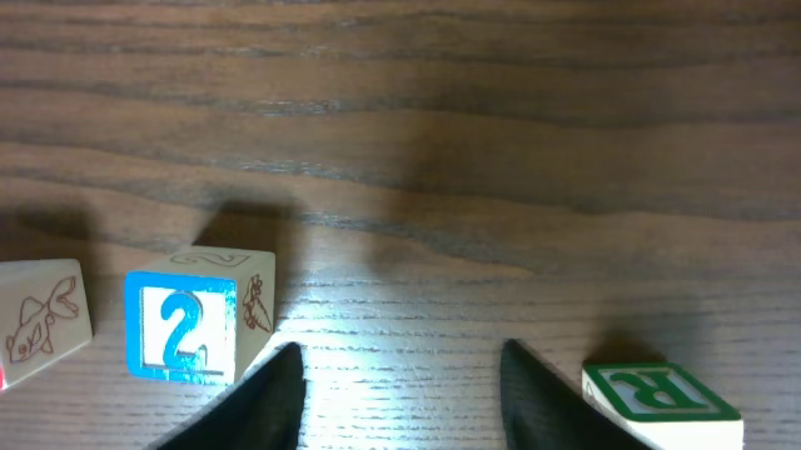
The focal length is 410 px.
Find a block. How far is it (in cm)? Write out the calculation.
Pixel: (202, 293)
Endpoints: (126, 313), (273, 316)
Size in pixels = sqrt((273 - 126)^2 + (316 - 313)^2) = 147 px
Actual size ≈ 4.0 cm
Depth = focal length * actual size / size in pixels = 410 * 4.0 / 147 = 11.2 cm
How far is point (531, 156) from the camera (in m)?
0.124
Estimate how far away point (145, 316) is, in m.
0.104
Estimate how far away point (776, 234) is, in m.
0.124
